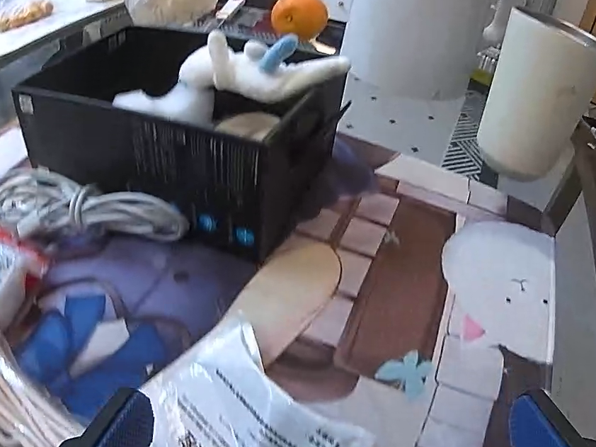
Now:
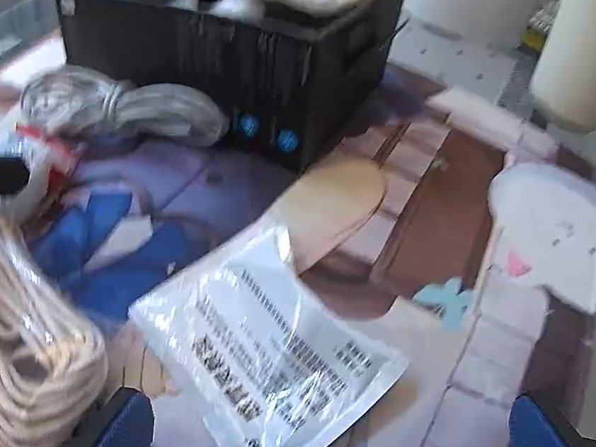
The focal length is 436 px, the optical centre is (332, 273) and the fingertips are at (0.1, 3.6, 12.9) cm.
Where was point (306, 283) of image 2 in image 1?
[275, 375]
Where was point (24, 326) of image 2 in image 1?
[22, 434]
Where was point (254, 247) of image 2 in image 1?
[224, 345]
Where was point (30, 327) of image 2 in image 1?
[28, 434]
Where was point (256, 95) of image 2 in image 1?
[212, 196]
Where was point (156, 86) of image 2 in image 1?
[117, 193]
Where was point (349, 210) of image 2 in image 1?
[308, 295]
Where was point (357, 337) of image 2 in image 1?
[325, 423]
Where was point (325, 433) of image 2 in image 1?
out of view
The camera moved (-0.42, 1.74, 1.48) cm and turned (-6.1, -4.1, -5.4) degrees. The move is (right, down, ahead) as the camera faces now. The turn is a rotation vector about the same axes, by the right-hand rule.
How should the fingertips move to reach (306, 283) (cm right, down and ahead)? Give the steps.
Match in image 1: (275, 375)
Lens distortion: small
Corrected for the turn = (275, 375) rotated by (6.1, 4.1, 5.4) degrees = (300, 322)
Parallax in y = 322 − 283 = 39 px
Pixels from centre = 322 − 273 = 49 px
Depth = (focal length × move down − pixels from centre × move ahead) ÷ parallax = (436 × 1.74 − 49 × 1.48) ÷ 39 = (758.64 − 72.52) ÷ 39 = 686.12 ÷ 39 = 17.6 cm
Right of the camera = (x − centre x) × depth ÷ focal length = (306 − 332) × 17.6 ÷ 436 = -1.0 cm
Down from the camera = (y − centre y) × depth ÷ focal length = (283 − 273) × 17.6 ÷ 436 = 0.4 cm
Offset = (right, down, depth) − fingertips = (-1.0, 0.4, 17.6) − (0.1, 3.6, 12.9) = (-1.1, -3.2, 4.7) cm
Between the fingers? no
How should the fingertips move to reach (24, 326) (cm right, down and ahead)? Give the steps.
Match in image 1: (22, 434)
Lens distortion: too large to triangulate
Depth by eye ≈ 12.1 cm
Right of the camera ≈ -10.6 cm
Down from the camera ≈ 1.8 cm
Offset = (right, down, depth) − fingertips = (-10.6, 1.8, 12.1) − (0.1, 3.6, 12.9) = (-10.7, -1.8, -0.8) cm
Between the fingers? no
